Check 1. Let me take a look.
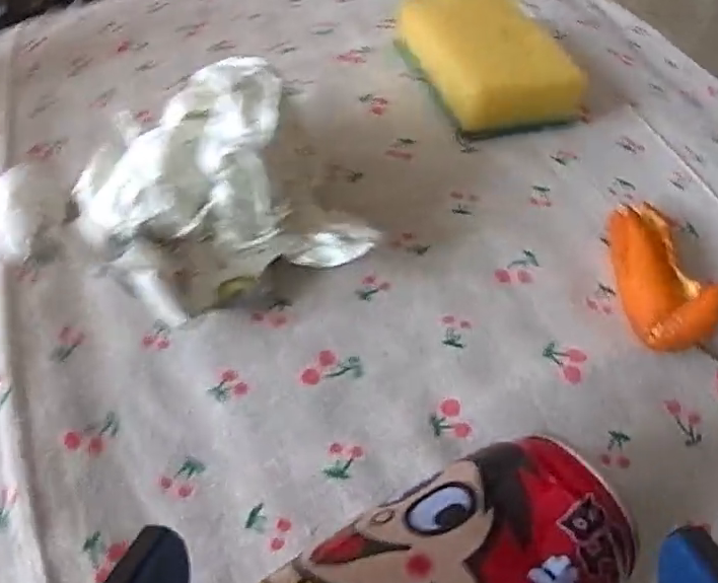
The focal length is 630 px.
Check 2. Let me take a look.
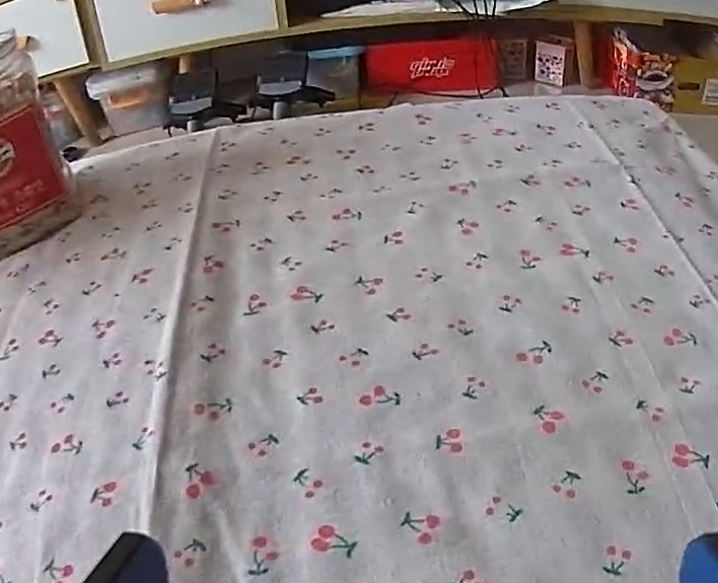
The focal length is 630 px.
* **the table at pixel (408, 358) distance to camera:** 30 cm
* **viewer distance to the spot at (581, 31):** 119 cm
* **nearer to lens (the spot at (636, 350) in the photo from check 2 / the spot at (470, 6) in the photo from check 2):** The spot at (636, 350) in the photo from check 2
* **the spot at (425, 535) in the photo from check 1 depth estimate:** 12 cm
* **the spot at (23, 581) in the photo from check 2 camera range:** 22 cm
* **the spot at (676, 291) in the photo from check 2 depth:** 31 cm
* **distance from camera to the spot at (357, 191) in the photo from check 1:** 24 cm
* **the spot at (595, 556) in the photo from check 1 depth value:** 12 cm
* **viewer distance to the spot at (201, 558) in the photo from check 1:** 16 cm
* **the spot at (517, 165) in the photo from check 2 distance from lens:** 42 cm
